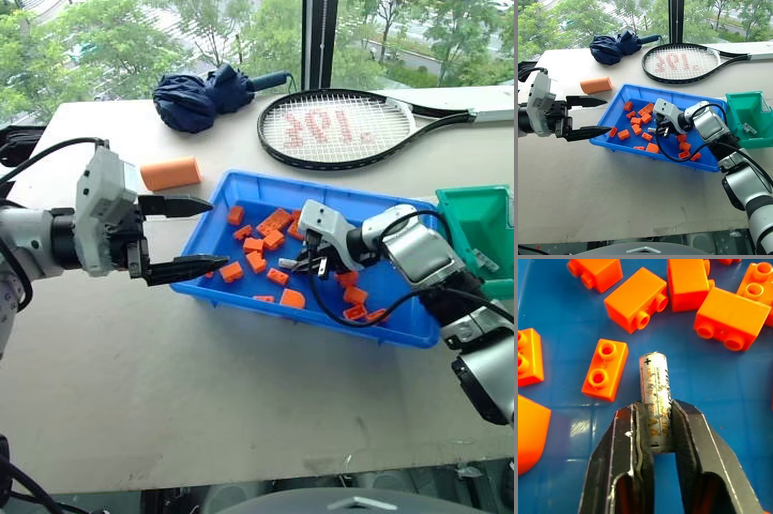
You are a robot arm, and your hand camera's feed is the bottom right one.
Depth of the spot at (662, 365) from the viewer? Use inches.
3.8 inches
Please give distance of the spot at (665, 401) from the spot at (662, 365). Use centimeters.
1.7 centimeters
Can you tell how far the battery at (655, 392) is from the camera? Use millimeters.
93 millimeters
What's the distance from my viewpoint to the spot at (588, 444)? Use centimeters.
10.3 centimeters
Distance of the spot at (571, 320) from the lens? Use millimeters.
128 millimeters
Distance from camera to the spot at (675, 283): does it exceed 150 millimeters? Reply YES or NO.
NO
